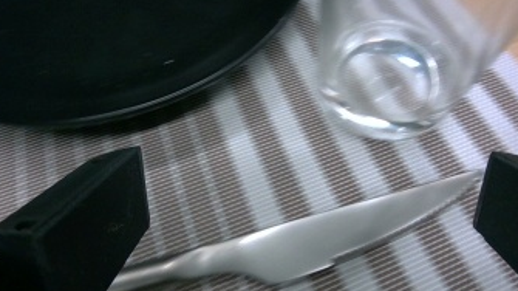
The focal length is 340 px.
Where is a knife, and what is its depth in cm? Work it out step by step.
Location: (316, 239)
Endpoints: (290, 222), (305, 276)
Apparent size = √((305 − 290)² + (276 − 222)²) = 56 px
Real size ≈ 2.0 cm
Distance = focal length × real size ÷ apparent size = 340 × 2.0 ÷ 56 = 12.1 cm
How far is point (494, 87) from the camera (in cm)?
16.3
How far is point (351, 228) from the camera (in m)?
0.13
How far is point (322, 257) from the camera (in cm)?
12.5
